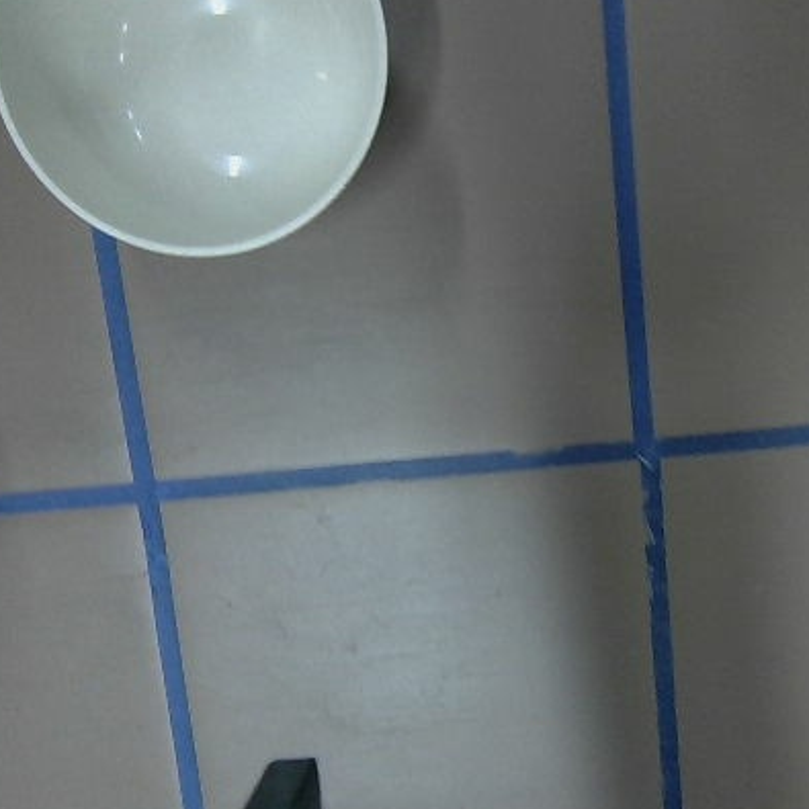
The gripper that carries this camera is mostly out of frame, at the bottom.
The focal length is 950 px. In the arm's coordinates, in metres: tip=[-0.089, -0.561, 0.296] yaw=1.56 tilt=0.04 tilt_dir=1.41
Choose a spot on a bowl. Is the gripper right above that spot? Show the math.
Bowl: pixel (187, 82)
Going straight down, the gripper lands at: (538, 479)
Offset right in the image ≈ -0.152 m
Offset up in the image ≈ 0.186 m
Image right, in the arm's axes = (cos(yaw), sin(yaw)) = (cos(1.56), sin(1.56)) = (0.011, 1.000)
Image up, in the arm's axes = (-sin(yaw), cos(yaw)) = (-1.000, 0.011)
Move = offset right * image right + offset up * image up = -0.152 * (0.011, 1.000) + 0.186 * (-1.000, 0.011) = (-0.188, -0.150) m
New position = tip + move = (-0.089, -0.561) + (-0.188, -0.150) = (-0.277, -0.711) m
Length of the move = sqrt((-0.188)^2 + (-0.150)^2) = 0.241 m
Lined up (within 0.02 m)? 0.241 >= 0.02, so no
